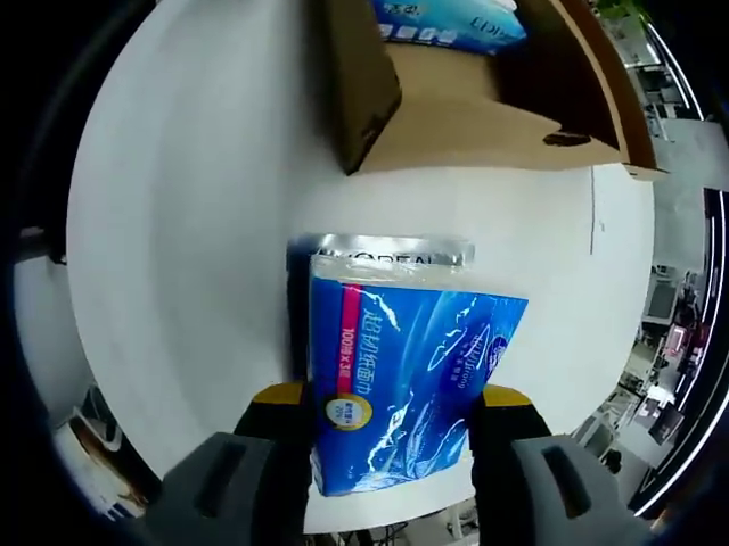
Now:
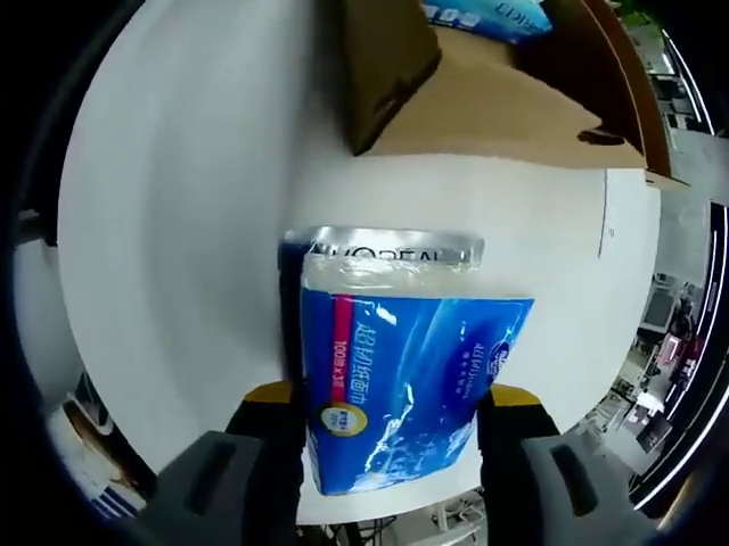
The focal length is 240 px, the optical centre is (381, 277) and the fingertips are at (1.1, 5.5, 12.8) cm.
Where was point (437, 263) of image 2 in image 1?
[432, 265]
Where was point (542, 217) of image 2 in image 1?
[531, 220]
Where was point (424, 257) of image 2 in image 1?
[419, 261]
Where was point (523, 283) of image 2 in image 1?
[517, 282]
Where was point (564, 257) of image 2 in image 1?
[556, 257]
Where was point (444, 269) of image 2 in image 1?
[441, 268]
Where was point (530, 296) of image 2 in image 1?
[524, 295]
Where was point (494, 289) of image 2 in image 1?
[490, 284]
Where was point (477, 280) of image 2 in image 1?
[473, 277]
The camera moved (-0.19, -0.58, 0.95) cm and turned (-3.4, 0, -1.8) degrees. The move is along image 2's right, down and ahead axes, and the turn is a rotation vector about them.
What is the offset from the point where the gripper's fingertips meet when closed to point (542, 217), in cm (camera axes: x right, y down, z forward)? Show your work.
Match in image 1: (531, 220)
Lens distortion: too large to triangulate
Depth ~ 15.5 cm
Right of the camera ~ 12.8 cm
Down from the camera ~ -4.7 cm
From the fingertips = (right, down, depth) - fingertips = (12.8, -4.7, 15.5) - (1.1, 5.5, 12.8) = (11.7, -10.2, 2.7) cm
Would the fingertips close on that exact spot? no
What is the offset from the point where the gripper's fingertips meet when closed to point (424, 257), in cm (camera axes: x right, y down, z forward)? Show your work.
Match in image 1: (419, 261)
Lens distortion: small
With the camera's turn undone = (419, 261) rotated by (3.4, 0, 1.8) degrees = (420, 248)
Parallax in y = 248 - 257 = -9 px, too small to triangulate
Depth ~ 13.3 cm
Right of the camera = (x - centre x) * depth / focal length = (424 - 381) * 13.3 / 240 = 2.4 cm
Down from the camera = (y - centre y) * depth / focal length = (257 - 277) * 13.3 / 240 = -1.1 cm
From the fingertips = (right, down, depth) - fingertips = (2.4, -1.1, 13.3) - (1.1, 5.5, 12.8) = (1.3, -6.6, 0.5) cm
Would the fingertips close on that exact spot? no
